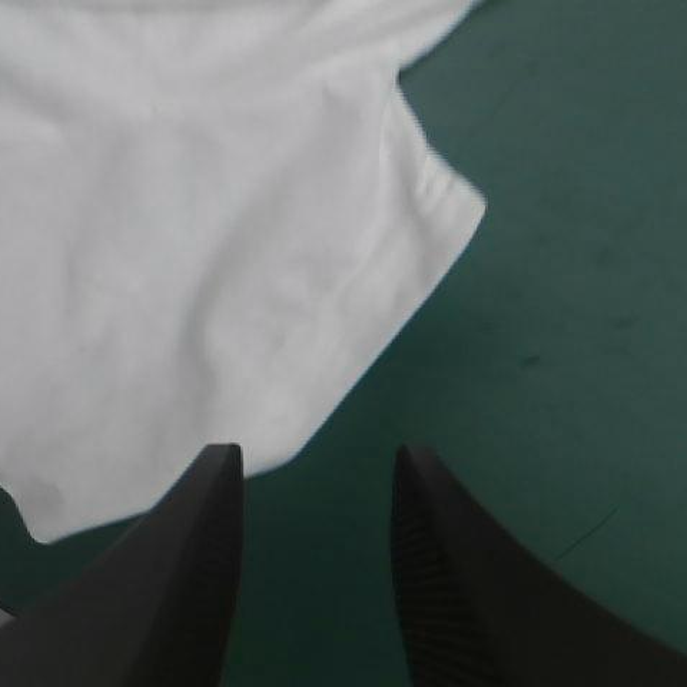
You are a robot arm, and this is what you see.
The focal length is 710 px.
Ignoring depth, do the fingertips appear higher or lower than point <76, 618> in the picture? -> In the picture, the fingertips appear higher than point <76, 618>.
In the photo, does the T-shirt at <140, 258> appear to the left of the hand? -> yes
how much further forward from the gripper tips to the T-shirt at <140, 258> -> Looking down the gripper's axis, the fingertips are behind the T-shirt at <140, 258> by 13.2 cm.
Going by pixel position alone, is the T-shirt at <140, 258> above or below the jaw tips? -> In the frame, the T-shirt at <140, 258> is above the jaw tips.
